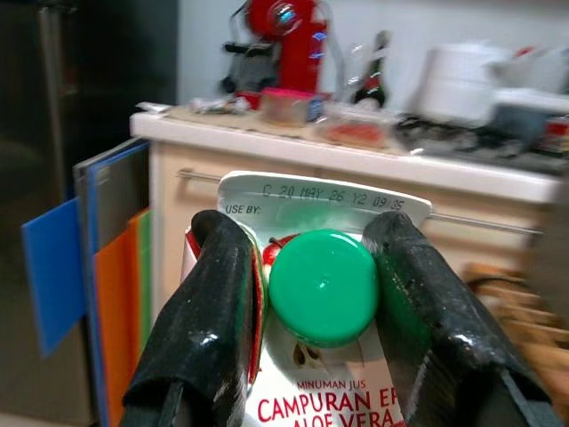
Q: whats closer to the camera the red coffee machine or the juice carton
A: The juice carton
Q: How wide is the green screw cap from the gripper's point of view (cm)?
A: 2.6 cm
